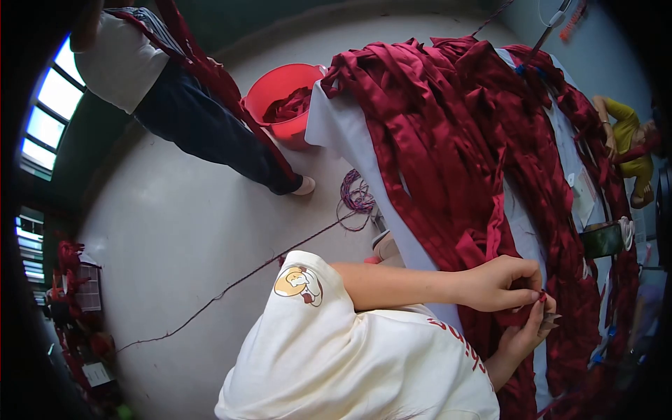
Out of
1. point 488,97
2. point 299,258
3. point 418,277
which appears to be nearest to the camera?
point 299,258

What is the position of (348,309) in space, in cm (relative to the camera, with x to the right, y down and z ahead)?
(0.4, 10.9, 23.6)

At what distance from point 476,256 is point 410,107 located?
27.8cm

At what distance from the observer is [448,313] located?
0.343 meters

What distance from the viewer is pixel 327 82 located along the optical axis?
38.8 centimetres

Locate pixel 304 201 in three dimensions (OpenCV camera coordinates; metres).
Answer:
(-0.229, -0.083, 1.187)

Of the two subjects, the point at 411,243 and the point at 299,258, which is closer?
the point at 299,258

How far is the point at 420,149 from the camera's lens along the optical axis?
12.85 inches

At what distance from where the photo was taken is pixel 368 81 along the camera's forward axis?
0.354 meters

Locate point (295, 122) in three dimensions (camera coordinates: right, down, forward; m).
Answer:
(-0.300, -0.565, 1.194)

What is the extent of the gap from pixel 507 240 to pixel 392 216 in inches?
9.44

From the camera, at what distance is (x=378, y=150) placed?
375mm

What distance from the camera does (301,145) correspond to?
45.39 inches

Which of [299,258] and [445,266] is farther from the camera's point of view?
[445,266]

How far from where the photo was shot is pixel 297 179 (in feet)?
3.549

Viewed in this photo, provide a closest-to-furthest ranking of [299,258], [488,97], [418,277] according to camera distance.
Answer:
1. [299,258]
2. [418,277]
3. [488,97]

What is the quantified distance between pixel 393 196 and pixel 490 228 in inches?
7.08

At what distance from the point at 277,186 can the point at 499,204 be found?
0.992 metres

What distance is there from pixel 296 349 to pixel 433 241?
0.295 metres

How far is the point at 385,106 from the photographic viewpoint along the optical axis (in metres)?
0.343

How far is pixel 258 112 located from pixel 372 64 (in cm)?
93.8

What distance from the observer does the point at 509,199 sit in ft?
1.177

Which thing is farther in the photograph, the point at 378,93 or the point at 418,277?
the point at 378,93
